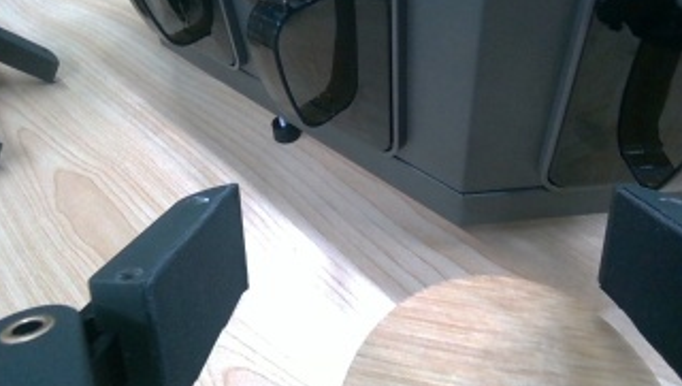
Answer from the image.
**From this vantage point, how far off is point (619,161)? (in centimeters) Roughly is fine. Don't use digits.**
Seventeen centimetres.

**Find the distance between point (45,143) and the camera. (in centimeters) Roughly is fine. Don't use digits.**
Thirty-two centimetres.

**What's the distance to point (203,220) from the camera position? (in centimeters) Roughly is fine. Don't use digits.**
Eight centimetres.

**Of point (429,1) and point (246,52), which is a longer way from the camera?**
Point (246,52).

**Say the depth of point (672,357). (in centimeters) Roughly is fine. Don't use digits.**
Eight centimetres.

**Work out how far point (107,284) is from the camera's viewpoint. (in centimeters) Roughly is fine. Don't use digits.**
Seven centimetres.

**Point (672,357) to point (429,1), how far? (in centimeters) Roughly is fine. Don't use digits.**
Twelve centimetres.

